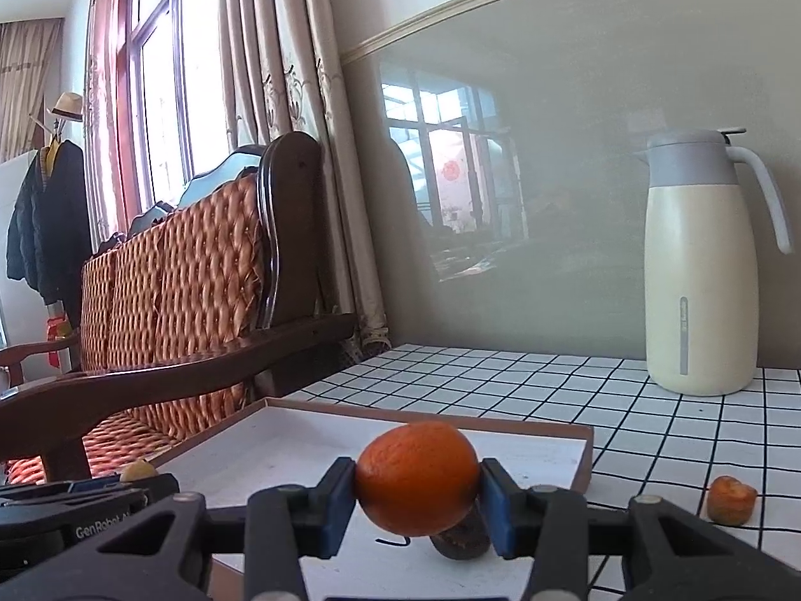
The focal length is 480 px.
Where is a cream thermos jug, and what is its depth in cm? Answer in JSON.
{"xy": [703, 281], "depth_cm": 40.2}
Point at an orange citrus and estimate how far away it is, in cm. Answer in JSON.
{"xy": [418, 478], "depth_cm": 12.1}
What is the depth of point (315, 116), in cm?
77.2
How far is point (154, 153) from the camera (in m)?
1.641
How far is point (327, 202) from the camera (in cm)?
80.9
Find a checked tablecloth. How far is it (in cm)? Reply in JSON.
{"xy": [652, 433], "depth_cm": 38.6}
